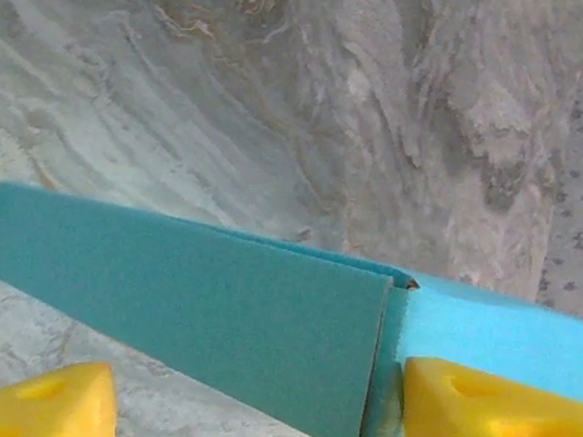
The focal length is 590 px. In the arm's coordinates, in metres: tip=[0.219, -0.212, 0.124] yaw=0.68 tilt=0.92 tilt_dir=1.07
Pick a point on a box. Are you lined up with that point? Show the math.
Box: at (208, 306)
Going straight down, the gripper lands at: (252, 392)
Offset right in the picture ≈ 0.006 m (as if seen from straight overhead; perspective puts the point's pixel left of the landing spot)
Offset up in the picture ≈ 0.009 m
Picture right, in the arm's axes = (cos(yaw), sin(yaw)) = (cos(0.68), sin(0.68)) = (0.778, 0.629)
Picture up, in the arm's axes = (-sin(yaw), cos(yaw)) = (-0.629, 0.778)
Move = offset right × picture right + offset up × picture up = 0.006 × (0.778, 0.629) + 0.009 × (-0.629, 0.778) = (-0.001, 0.011) m
Goal = tip + move = (0.219, -0.212) + (-0.001, 0.011) = (0.218, -0.201) m
Length of the move = √((-0.001)² + 0.011²) = 0.011 m
Lined up (within 0.02 m)? 0.011 < 0.02, so yes
